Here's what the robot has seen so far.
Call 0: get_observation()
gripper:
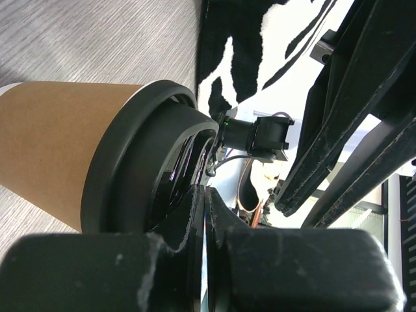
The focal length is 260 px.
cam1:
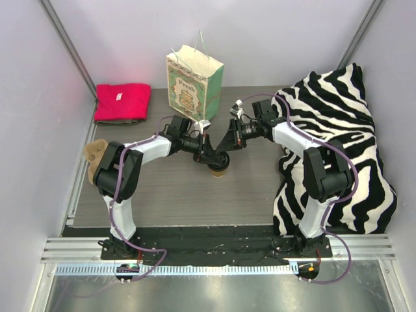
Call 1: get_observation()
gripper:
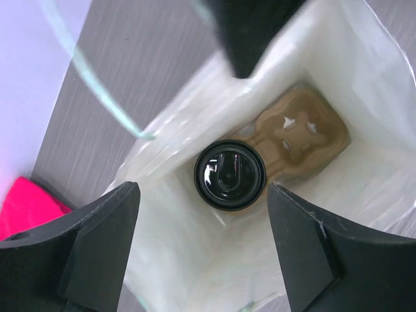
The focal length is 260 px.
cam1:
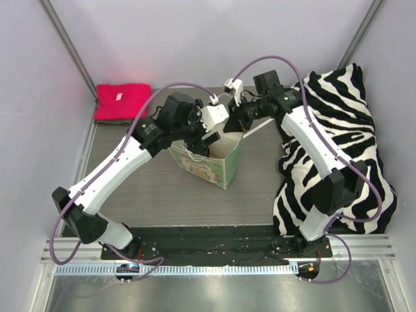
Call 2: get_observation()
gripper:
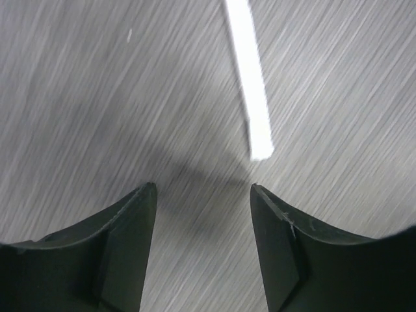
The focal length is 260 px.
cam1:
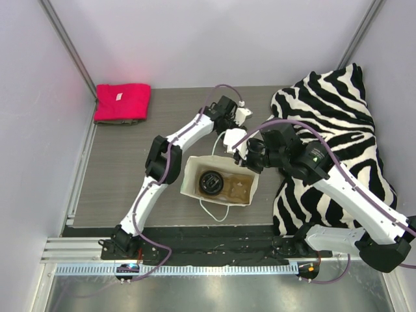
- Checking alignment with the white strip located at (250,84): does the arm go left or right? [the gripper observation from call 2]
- Right.
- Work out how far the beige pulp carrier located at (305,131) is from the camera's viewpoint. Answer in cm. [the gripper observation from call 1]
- Around 33.8 cm.
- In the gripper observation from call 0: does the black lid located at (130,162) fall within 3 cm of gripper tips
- No.
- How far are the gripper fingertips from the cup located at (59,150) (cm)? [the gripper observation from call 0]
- Around 7.7 cm.
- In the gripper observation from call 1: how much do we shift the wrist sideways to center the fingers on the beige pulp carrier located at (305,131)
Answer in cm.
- Right by 13.4 cm.
